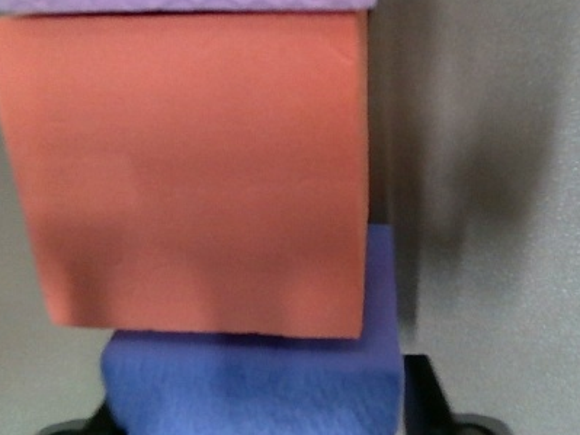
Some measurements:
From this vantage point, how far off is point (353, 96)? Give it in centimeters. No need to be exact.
9 cm

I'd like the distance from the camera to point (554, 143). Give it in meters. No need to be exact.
0.13 m

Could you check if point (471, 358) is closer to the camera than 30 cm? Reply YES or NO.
YES

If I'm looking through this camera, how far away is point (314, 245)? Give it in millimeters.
102 mm

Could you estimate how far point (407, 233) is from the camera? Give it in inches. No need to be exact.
6 in

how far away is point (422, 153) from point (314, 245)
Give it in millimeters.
57 mm

